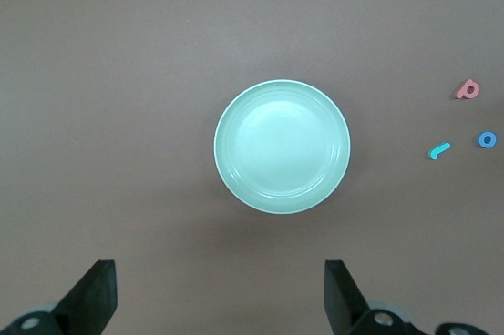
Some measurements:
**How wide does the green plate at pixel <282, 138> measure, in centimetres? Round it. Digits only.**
20

